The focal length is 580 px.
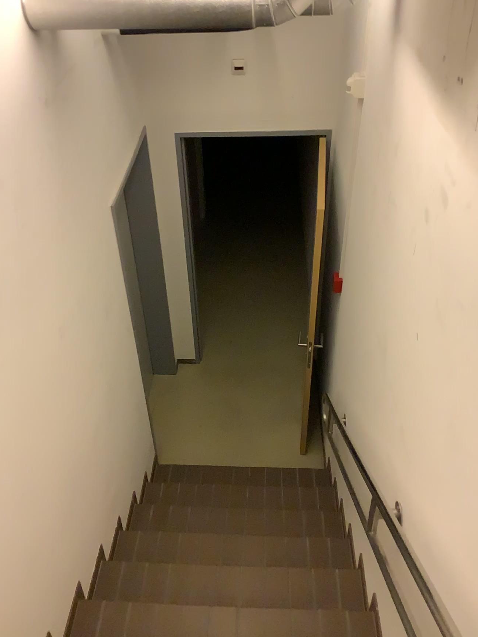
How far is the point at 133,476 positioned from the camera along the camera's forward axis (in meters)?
3.50

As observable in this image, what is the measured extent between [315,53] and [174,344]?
2.39m

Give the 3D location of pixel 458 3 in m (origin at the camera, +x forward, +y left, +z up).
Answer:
(1.28, -0.48, 0.69)

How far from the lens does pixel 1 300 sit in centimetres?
166

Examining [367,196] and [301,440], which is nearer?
[367,196]

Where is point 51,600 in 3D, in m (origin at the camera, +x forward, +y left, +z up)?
(2.08, 0.66, -1.00)

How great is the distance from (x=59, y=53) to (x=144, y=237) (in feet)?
6.91

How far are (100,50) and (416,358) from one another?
2.03 m

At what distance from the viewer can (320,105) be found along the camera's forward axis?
11.6 feet

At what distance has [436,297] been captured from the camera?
4.89 feet

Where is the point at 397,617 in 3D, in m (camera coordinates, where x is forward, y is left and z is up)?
(1.87, -0.50, -0.94)

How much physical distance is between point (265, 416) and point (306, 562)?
1853mm

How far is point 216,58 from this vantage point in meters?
3.40

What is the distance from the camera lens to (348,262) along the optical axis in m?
3.05

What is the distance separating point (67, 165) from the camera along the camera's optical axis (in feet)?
7.39

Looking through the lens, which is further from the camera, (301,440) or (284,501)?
(301,440)

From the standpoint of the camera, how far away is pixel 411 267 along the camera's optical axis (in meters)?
1.74

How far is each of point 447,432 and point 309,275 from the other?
7.48 ft

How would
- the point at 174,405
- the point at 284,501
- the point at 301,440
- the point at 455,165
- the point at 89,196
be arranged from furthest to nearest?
the point at 174,405 → the point at 301,440 → the point at 284,501 → the point at 89,196 → the point at 455,165

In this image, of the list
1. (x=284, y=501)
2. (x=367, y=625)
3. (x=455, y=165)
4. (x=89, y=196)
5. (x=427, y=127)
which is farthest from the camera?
(x=284, y=501)

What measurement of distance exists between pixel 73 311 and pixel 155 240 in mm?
1956

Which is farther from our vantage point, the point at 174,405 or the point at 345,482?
the point at 174,405

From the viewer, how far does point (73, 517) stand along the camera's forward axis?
91.5 inches
